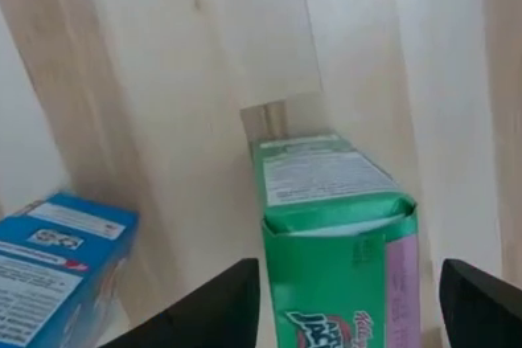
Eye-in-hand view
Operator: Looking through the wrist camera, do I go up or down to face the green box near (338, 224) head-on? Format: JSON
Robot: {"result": "up"}
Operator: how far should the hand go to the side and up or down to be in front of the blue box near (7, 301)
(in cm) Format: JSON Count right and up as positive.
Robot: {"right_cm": -10.3, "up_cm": -1.6}
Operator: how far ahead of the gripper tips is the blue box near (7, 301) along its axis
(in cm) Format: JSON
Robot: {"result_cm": 1.3}
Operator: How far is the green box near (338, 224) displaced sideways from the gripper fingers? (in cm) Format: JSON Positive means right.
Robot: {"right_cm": -0.4}
